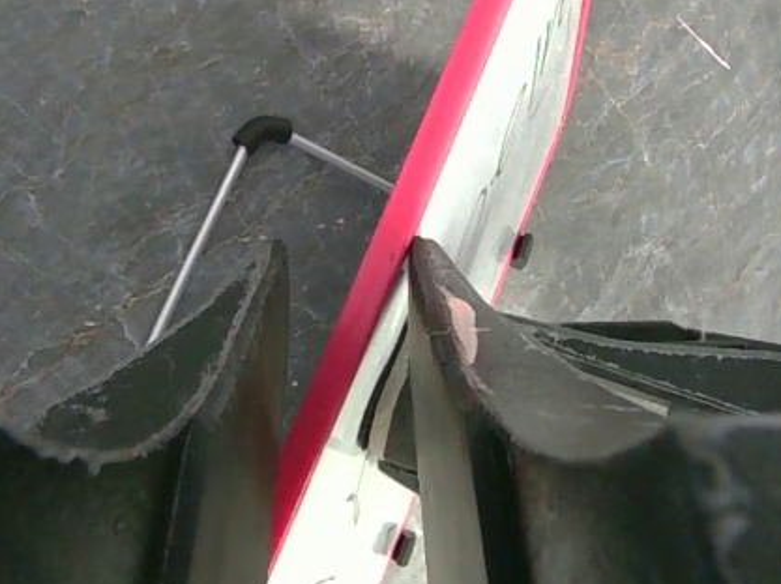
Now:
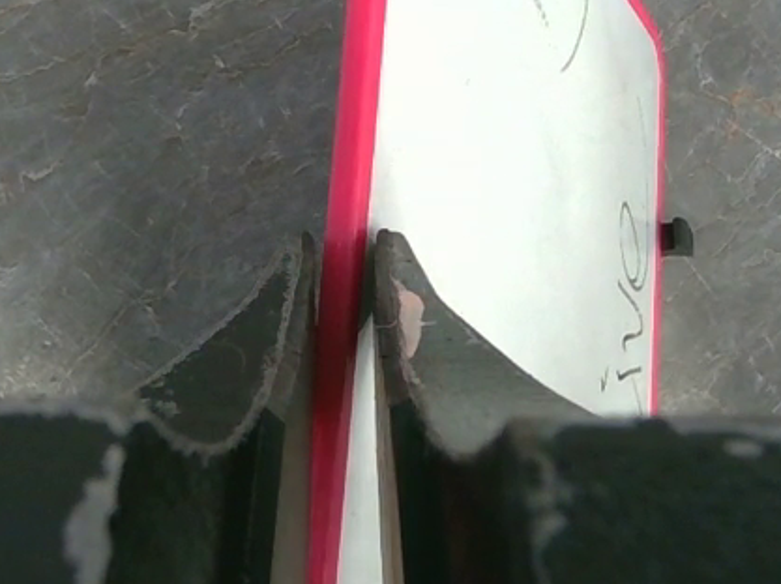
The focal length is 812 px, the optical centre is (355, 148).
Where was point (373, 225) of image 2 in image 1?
moved
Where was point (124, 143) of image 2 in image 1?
[20, 8]
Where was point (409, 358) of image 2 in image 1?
on the gripper
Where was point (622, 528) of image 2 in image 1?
on the gripper
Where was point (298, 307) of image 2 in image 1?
on the gripper
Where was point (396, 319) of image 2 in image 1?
on the gripper
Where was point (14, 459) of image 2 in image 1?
on the gripper
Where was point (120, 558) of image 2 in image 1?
on the gripper
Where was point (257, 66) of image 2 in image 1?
out of view
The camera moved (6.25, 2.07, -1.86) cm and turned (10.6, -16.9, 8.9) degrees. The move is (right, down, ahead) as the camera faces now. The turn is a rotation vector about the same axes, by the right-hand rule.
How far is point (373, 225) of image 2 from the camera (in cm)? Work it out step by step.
Match in image 1: it moved, so can't triangulate
Estimated depth ≈ 14.6 cm
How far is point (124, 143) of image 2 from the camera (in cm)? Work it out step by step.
Match in image 1: (20, 8)
Lens distortion: small
Corrected for the turn = (20, 8) rotated by (-10.6, 16.9, -8.9) degrees = (273, 196)
Disparity in x = 273 − 124 = 149 px
Pixels from centre = 273 − 355 = -82 px
Depth = (focal length × move right − pixels from centre × move ahead) / disparity = (812 × 6.25 − (-82) × (-1.86)) / 149 = (5075 − 152.52) / 149 = 4922.48 / 149 = 33.0 cm
